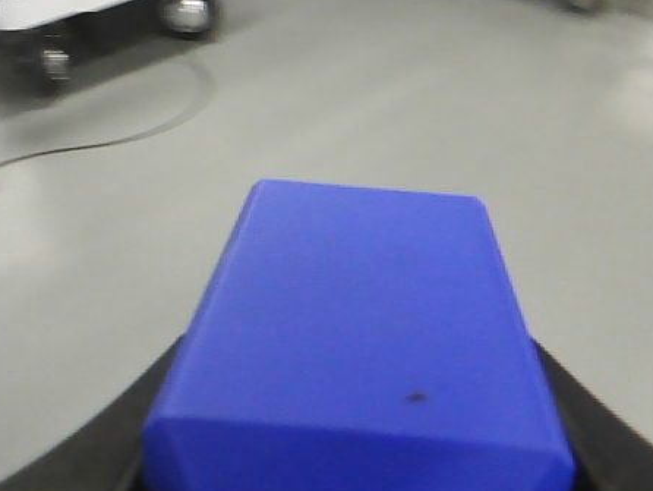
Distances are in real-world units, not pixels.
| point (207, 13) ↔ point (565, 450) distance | 2311 millimetres |
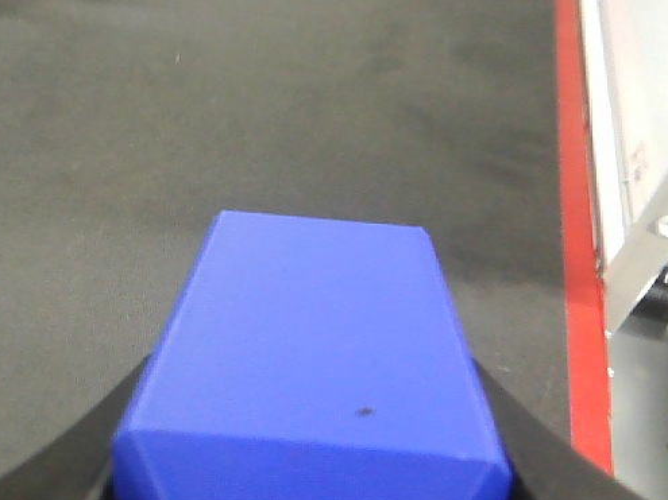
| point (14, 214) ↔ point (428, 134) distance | 437 millimetres |
